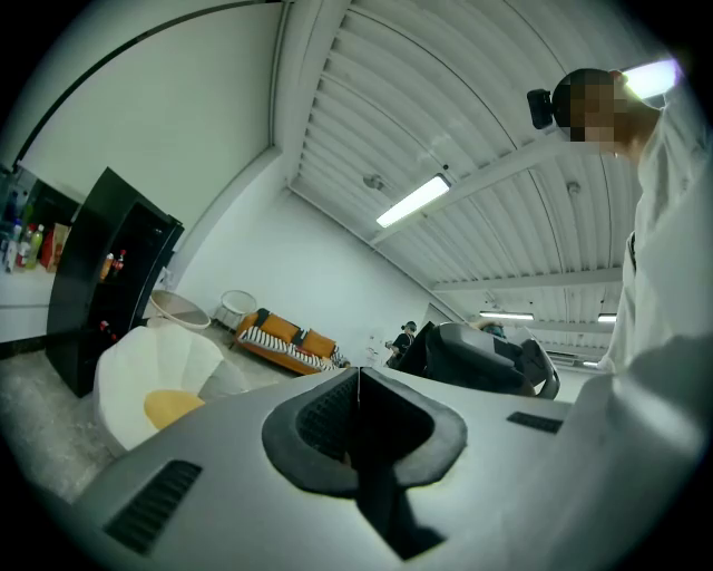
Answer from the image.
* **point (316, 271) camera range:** 3.02 m.
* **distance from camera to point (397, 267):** 3.75 m.
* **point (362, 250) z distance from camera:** 3.43 m.
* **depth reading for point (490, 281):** 2.63 m.
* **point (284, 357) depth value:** 2.07 m.
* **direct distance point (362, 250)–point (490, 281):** 2.55 m.
